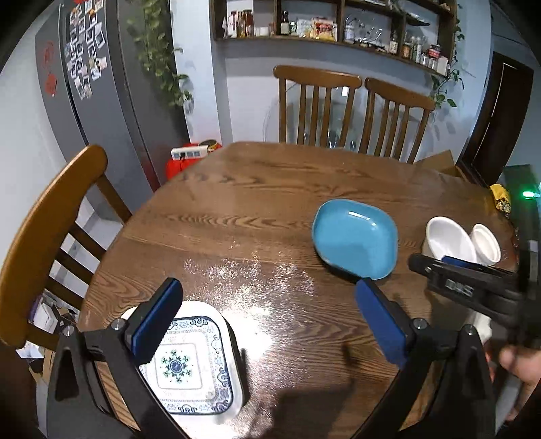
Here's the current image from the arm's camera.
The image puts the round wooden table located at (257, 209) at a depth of 33.9 centimeters.
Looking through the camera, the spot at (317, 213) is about 29.6 centimeters away.
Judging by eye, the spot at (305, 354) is 19.3 centimeters from the camera.
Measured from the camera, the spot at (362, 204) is 30.9 centimeters away.
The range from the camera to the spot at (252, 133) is 131.3 centimeters.
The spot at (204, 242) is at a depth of 29.5 centimeters.
